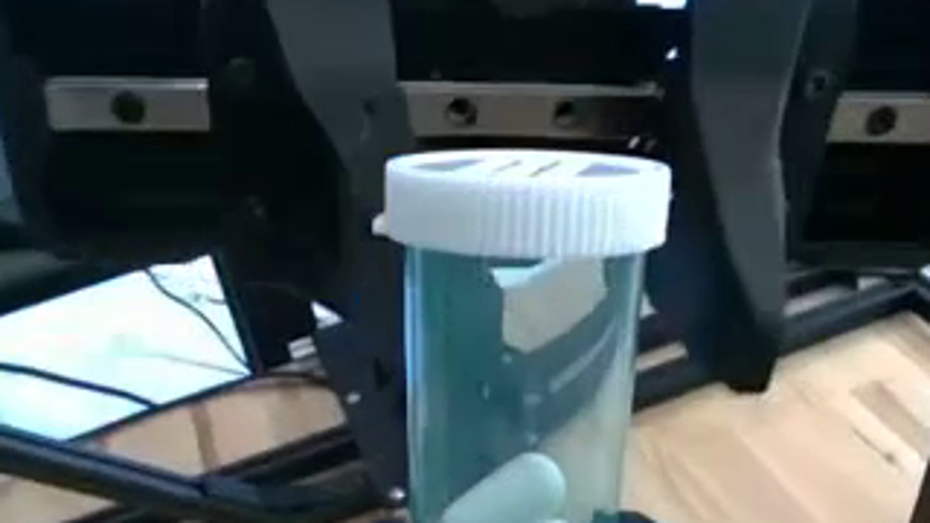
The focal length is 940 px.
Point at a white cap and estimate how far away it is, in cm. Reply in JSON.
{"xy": [533, 204], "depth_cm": 8.2}
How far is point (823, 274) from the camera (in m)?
0.738
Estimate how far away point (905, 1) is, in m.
0.166
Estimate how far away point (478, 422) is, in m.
0.093
